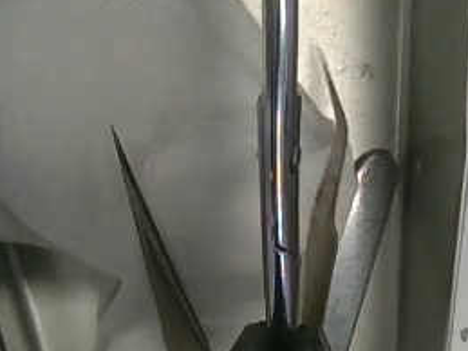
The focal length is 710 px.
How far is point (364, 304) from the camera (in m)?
0.18
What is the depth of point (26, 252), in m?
0.14
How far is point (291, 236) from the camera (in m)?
0.14
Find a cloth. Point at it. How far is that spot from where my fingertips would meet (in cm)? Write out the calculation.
Where the fingertips would meet: pixel (288, 334), depth ≈ 14.8 cm
Cloth: pixel (109, 29), depth ≈ 11.6 cm
Ahead = object depth - fingertip depth = 11.6 - 14.8 = -3.2 cm
Right of the fingertips ≈ -2.8 cm
Down from the fingertips ≈ -5.5 cm
Straight-line distance = sqrt(ahead^2 + right^2 + down^2) = sqrt((-3.2)^2 + (-2.8)^2 + (-5.5)^2) = 7.0 cm
